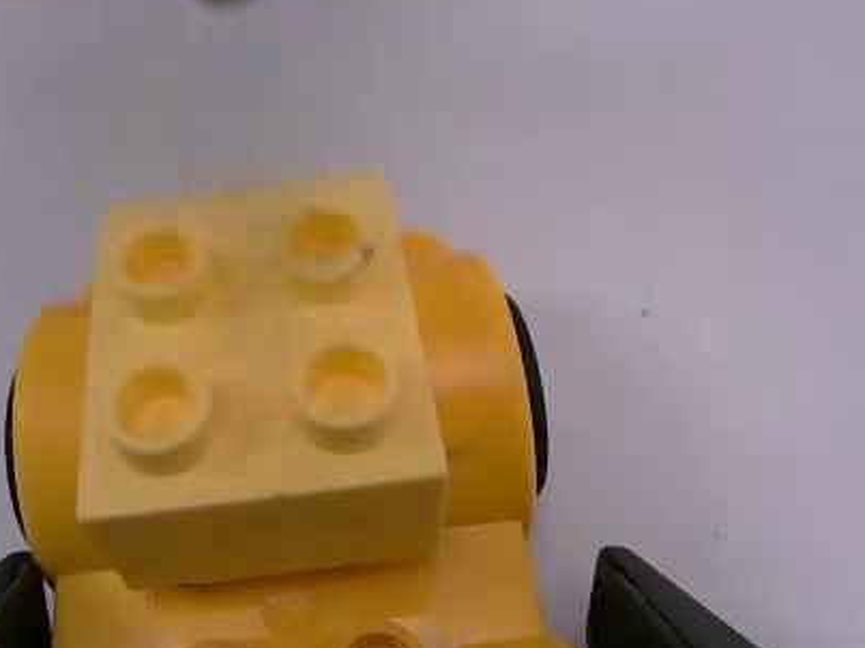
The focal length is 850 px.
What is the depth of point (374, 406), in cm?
7.3
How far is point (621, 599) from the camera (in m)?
0.08
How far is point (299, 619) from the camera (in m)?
0.08
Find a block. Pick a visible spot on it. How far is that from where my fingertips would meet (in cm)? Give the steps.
Where the fingertips would meet: pixel (324, 601), depth ≈ 9.5 cm
Block: pixel (260, 428), depth ≈ 7.6 cm
Ahead = object depth − fingertip depth = 7.6 − 9.5 = -1.9 cm
Right of the fingertips ≈ -0.6 cm
Down from the fingertips ≈ -2.3 cm
Distance = √(ahead² + right² + down²) = √((-1.9)² + (-0.6)² + (-2.3)²) = 3.0 cm
